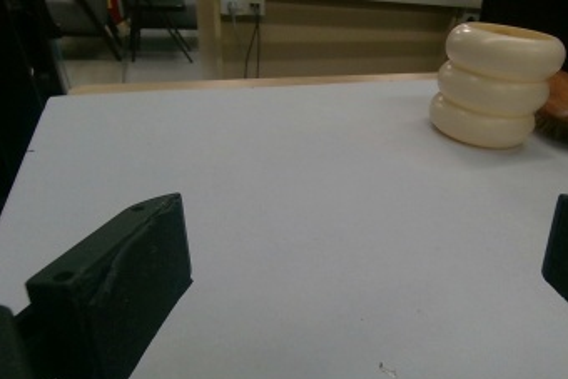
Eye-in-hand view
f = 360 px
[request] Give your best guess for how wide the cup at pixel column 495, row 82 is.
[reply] Roughly 10.1 centimeters.
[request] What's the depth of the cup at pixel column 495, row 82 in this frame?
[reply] I'd say 31.7 centimeters.
